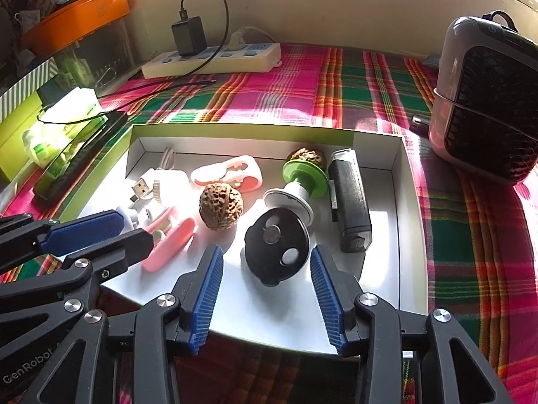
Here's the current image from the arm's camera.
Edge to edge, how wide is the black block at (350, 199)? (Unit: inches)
0.8 inches.
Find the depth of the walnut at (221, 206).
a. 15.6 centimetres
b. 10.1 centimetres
a. 15.6 centimetres
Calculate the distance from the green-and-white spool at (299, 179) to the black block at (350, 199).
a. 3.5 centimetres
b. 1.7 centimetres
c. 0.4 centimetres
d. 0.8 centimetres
a. 3.5 centimetres
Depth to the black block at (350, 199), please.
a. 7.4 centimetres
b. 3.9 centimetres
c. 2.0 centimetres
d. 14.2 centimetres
d. 14.2 centimetres
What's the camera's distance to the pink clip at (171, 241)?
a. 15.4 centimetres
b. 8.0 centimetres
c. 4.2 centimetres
a. 15.4 centimetres
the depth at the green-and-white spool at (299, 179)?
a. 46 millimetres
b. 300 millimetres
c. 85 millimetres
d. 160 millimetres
d. 160 millimetres
